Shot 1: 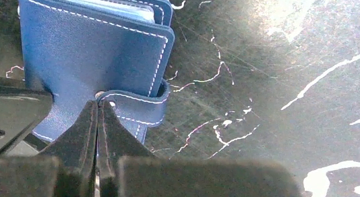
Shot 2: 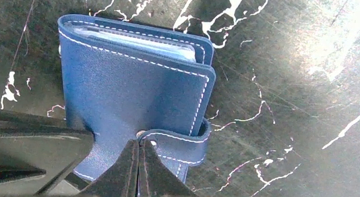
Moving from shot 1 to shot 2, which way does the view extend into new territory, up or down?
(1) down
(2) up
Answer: 2
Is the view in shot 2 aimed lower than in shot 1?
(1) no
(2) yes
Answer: 1
